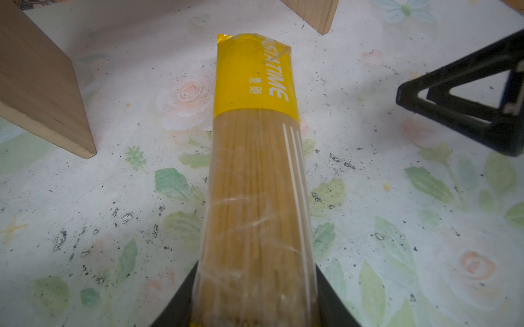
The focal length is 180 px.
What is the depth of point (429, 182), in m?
0.206
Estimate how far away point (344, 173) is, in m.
0.214
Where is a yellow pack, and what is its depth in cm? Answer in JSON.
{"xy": [253, 59], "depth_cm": 13.4}
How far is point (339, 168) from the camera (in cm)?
21.6
